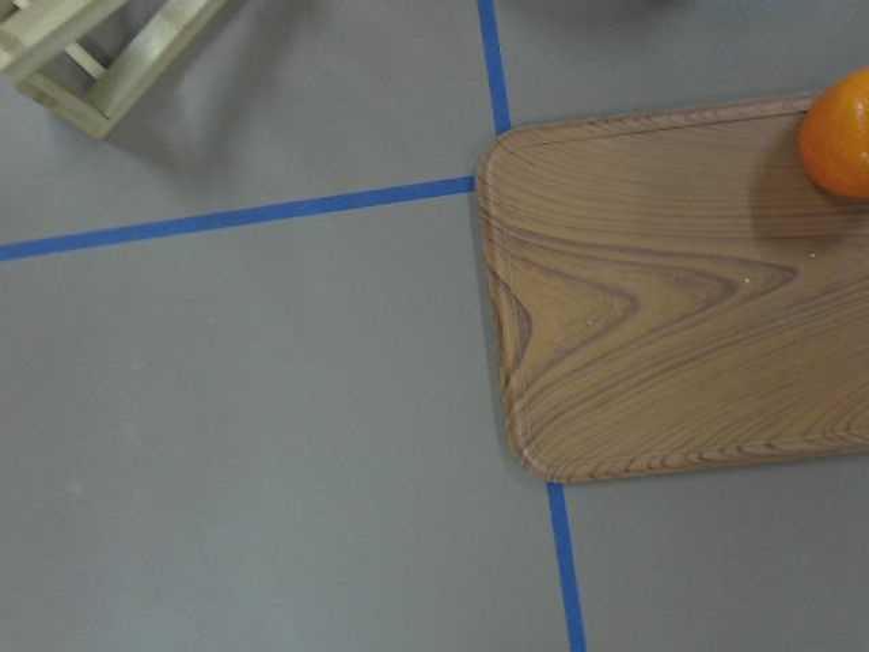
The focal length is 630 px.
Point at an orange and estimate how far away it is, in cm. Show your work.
Location: (839, 132)
Opposite edges: (833, 84), (833, 194)
Apparent size = 194 - 84 = 110 px
Actual size: about 6.0 cm
Depth = focal length * actual size / apparent size = 630 * 6.0 / 110 = 34.4 cm
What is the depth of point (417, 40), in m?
0.397
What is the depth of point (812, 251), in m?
0.375
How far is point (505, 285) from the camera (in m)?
0.382
